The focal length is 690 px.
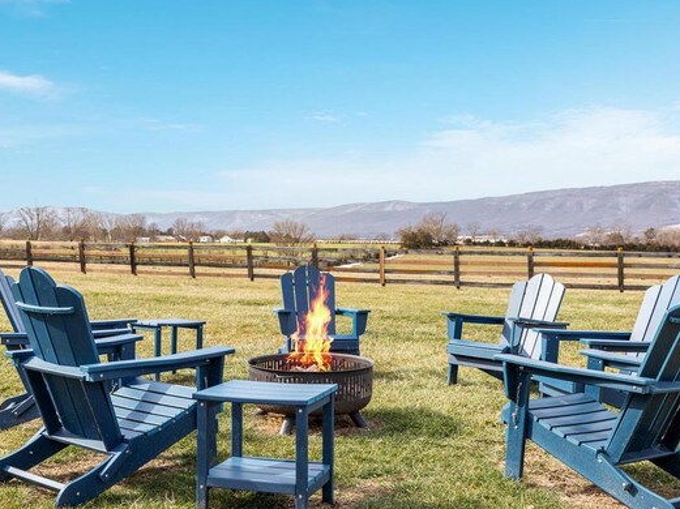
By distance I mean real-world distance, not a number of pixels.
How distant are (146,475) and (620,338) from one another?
11.0ft

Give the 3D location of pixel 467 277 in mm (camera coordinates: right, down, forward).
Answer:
(3662, 654, 20003)

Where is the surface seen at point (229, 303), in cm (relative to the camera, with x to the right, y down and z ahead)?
(-200, 88, 1248)

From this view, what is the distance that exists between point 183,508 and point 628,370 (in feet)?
10.5

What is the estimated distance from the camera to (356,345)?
6061 mm

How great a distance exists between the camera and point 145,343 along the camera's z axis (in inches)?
315

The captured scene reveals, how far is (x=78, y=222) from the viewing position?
46.7m

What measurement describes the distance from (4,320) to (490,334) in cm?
653

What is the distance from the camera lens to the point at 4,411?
14.8ft

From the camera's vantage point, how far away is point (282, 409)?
4.46 m

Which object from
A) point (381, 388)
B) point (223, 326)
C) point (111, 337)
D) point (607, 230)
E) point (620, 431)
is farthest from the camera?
point (607, 230)

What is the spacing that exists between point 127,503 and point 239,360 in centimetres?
363

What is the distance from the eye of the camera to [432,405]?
529cm

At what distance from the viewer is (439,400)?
545 centimetres

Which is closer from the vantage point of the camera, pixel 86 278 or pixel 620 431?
pixel 620 431

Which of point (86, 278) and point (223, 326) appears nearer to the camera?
point (223, 326)

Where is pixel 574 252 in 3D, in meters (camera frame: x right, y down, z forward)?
(5.10, -0.04, 15.22)

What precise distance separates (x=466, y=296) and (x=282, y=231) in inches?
810

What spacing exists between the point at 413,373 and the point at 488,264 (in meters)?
11.2

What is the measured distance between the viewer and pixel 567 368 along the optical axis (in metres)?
3.35

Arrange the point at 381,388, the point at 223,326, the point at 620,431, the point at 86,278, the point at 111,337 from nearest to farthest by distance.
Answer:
1. the point at 620,431
2. the point at 111,337
3. the point at 381,388
4. the point at 223,326
5. the point at 86,278

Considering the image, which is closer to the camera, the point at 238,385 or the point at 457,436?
the point at 238,385

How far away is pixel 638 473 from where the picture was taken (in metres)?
3.93
